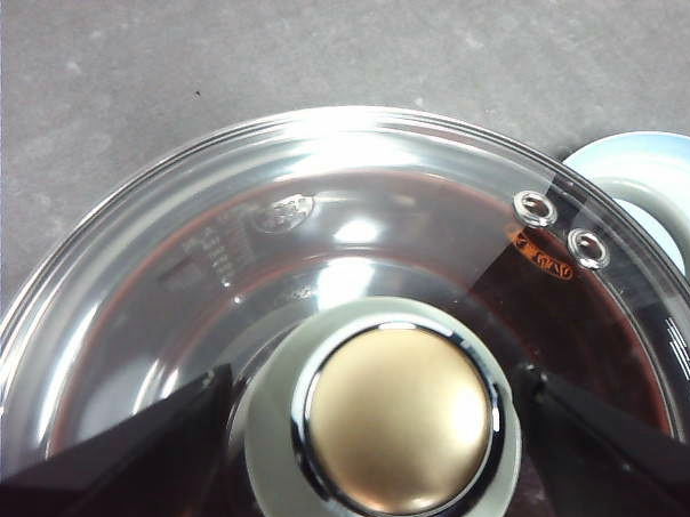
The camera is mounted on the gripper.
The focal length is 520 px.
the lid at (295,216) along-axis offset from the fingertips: 8 centimeters
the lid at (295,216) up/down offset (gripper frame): 2 centimeters up
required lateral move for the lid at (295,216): left
